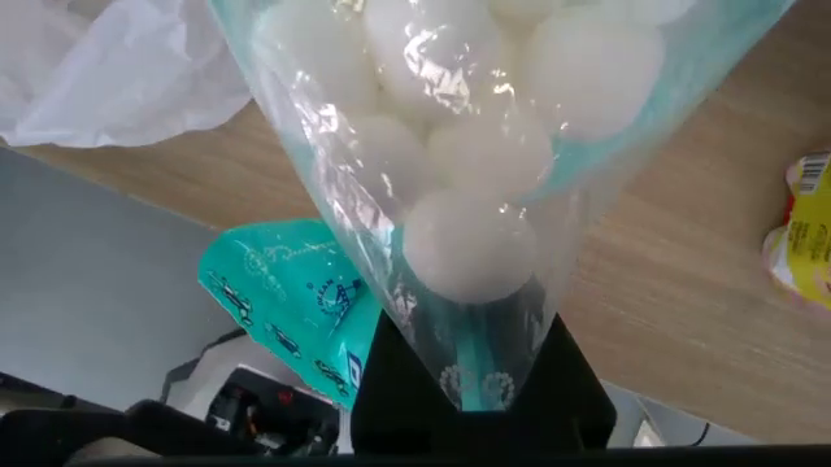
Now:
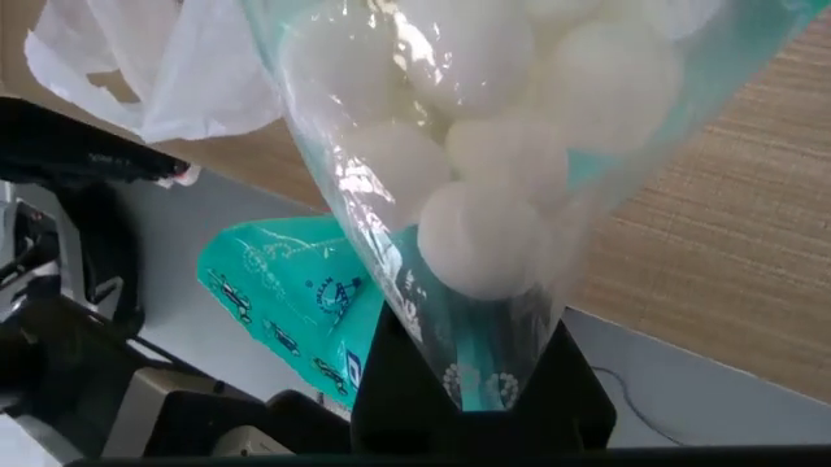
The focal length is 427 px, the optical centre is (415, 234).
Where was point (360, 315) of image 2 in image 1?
moved
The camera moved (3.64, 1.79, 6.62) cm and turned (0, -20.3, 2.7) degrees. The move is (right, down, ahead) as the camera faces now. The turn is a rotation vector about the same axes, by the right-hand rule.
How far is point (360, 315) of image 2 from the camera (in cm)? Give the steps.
Match in image 1: it moved, so can't triangulate
Depth by eye ≈ 10.8 cm
